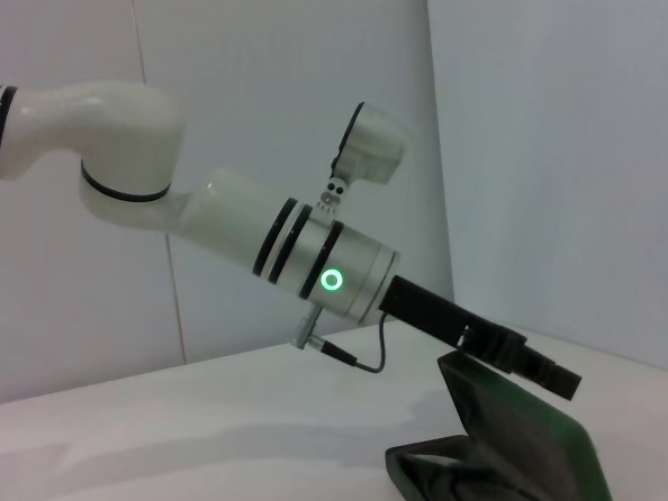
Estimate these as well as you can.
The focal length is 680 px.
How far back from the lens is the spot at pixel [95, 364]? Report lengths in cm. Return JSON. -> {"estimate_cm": 81.5}
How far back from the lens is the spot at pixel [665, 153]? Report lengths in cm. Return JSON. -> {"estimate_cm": 60.4}
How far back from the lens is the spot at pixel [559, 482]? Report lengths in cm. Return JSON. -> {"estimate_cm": 36.0}
